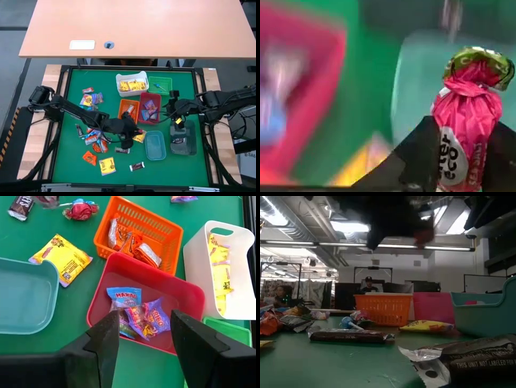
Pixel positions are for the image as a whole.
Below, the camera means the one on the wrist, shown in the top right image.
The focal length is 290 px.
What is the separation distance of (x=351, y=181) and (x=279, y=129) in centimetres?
7.0

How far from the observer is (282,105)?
0.254 m

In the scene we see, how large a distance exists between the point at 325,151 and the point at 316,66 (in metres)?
0.079

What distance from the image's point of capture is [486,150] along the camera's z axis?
3.19 inches

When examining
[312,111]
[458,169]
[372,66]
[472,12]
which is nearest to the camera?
[458,169]

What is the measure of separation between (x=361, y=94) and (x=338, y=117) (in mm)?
33

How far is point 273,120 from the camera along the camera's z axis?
9.57 inches

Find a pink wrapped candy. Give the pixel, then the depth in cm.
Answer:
(467, 122), 8.7 cm

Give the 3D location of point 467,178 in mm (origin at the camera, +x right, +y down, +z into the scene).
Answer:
(24, 25, 88)

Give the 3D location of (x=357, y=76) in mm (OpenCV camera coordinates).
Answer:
(-30, -20, 302)

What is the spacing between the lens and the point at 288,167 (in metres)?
0.232

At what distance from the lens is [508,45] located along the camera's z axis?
0.283 meters

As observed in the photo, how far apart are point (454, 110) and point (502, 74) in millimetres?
23

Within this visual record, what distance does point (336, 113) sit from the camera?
0.274 meters

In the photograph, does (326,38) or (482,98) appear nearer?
(482,98)

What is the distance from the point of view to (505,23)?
0.371 m

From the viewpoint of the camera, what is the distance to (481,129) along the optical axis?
0.284 feet

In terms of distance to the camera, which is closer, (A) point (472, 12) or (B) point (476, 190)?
(B) point (476, 190)
